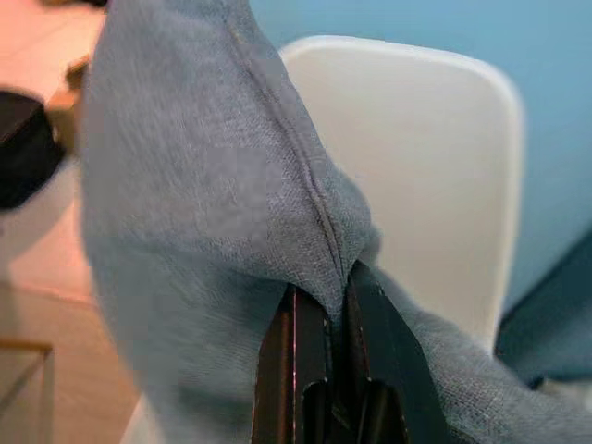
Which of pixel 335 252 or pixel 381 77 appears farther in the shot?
pixel 381 77

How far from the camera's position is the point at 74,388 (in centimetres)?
85.9

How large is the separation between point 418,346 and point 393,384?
0.044ft

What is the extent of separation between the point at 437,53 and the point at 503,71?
0.07 m

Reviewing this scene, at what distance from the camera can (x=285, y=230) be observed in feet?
0.29

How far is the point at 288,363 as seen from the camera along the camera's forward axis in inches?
2.73

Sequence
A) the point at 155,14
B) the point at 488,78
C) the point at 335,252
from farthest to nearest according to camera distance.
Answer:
the point at 488,78, the point at 155,14, the point at 335,252

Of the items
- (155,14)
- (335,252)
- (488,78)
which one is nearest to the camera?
(335,252)

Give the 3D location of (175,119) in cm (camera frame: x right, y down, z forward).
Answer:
(-3.6, -3.0, 11.3)

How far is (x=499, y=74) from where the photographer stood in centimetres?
32.7

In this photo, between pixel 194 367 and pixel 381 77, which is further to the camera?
pixel 381 77

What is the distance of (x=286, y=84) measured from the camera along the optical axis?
11.1 centimetres

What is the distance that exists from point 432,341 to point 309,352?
0.04 meters

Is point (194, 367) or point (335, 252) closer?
point (335, 252)

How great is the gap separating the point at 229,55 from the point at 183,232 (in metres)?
0.06

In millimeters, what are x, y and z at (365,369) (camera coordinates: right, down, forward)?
(13, 28, 68)

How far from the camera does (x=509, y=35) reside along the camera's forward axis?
1.031 feet

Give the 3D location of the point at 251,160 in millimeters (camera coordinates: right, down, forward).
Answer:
(-12, -15, 100)

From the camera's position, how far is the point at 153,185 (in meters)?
0.11

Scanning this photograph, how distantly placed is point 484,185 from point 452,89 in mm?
91

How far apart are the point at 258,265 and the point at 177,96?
60 mm

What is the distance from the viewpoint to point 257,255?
0.301 feet

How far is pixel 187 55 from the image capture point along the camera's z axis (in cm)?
11.6
